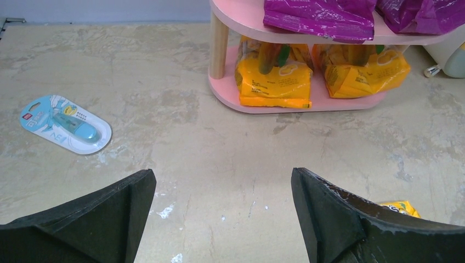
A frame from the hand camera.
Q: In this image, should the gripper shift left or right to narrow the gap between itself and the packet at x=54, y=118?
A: left
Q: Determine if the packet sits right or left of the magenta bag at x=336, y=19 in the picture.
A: left
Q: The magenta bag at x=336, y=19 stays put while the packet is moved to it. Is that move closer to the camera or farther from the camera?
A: closer
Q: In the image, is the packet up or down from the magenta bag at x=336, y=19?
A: down
